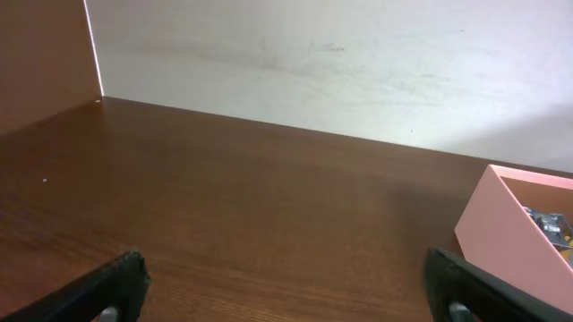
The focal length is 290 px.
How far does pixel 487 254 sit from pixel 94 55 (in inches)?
31.87

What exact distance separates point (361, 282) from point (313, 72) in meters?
0.41

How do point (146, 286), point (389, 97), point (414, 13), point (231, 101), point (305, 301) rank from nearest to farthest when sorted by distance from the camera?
point (146, 286) → point (305, 301) → point (414, 13) → point (389, 97) → point (231, 101)

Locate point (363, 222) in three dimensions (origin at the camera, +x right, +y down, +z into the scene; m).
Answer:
(0.099, 0.080, 0.381)

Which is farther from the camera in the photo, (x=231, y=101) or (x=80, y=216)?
(x=231, y=101)

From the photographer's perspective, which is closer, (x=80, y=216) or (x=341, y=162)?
(x=80, y=216)

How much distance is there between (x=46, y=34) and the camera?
544 millimetres

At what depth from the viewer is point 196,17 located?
574mm

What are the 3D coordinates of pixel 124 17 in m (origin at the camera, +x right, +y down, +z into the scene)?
(-0.339, -0.301, 0.601)

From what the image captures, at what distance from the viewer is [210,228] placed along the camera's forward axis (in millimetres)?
344

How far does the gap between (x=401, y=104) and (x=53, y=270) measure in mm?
581

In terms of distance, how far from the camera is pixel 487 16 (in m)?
0.48

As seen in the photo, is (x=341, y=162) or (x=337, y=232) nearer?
(x=337, y=232)

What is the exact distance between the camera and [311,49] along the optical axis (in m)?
0.56

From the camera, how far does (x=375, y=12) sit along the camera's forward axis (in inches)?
20.07

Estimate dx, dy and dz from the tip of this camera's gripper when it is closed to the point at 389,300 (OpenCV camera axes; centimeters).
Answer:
(10.0, 10.2, 18.6)

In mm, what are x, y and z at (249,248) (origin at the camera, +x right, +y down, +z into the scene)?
(-42, 96, 323)

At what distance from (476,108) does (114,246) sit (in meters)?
0.63

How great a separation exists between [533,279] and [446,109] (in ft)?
1.31

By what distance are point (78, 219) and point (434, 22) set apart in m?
0.61

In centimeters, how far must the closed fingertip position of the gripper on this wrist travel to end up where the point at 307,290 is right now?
21.0

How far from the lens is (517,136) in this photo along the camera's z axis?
55.9 cm

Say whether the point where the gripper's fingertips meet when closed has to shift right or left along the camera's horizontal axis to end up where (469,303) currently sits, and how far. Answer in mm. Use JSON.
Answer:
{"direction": "right", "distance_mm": 47}

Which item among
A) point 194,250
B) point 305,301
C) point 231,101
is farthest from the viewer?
point 231,101

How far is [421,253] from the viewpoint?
341 mm

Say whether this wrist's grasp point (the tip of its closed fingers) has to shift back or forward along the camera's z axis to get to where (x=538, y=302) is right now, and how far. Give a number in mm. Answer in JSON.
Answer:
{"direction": "back", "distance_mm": 35}

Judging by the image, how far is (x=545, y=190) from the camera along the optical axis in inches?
12.86
